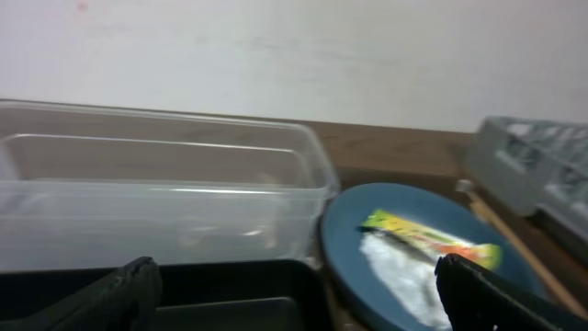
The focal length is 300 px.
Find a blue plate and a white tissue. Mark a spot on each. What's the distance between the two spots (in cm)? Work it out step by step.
Blue plate: at (417, 205), depth ~ 37.6 cm
White tissue: at (405, 271), depth ~ 29.5 cm
Offset across the image ~ 7.1 cm
Depth offset = 37.6 - 29.5 = 8.1 cm
Straight-line distance = sqrt(offset across the image**2 + depth offset**2) = sqrt(7.1**2 + 8.1**2) = 10.8 cm
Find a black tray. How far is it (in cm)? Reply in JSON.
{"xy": [250, 295], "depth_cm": 26.2}
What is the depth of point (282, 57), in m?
0.558
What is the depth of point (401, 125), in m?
0.682
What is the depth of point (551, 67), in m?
0.675
